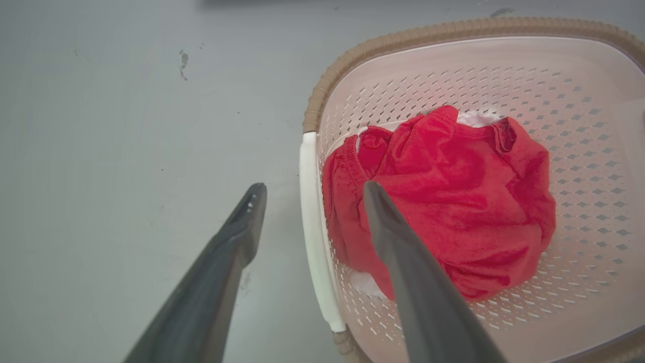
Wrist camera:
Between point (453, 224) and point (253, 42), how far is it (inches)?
13.9 inches.
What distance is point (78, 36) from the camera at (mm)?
365 millimetres.
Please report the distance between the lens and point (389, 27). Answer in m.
0.355 metres.
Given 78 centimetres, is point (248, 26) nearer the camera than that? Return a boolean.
True
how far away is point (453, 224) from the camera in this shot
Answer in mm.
248 millimetres.
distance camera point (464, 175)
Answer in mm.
270 millimetres.
